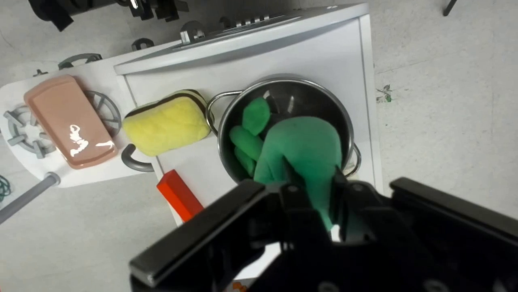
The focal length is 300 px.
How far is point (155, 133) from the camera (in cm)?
27.9
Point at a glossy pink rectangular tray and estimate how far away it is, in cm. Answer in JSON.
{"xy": [66, 118], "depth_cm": 71.9}
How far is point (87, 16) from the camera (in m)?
1.081
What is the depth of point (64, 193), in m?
1.393
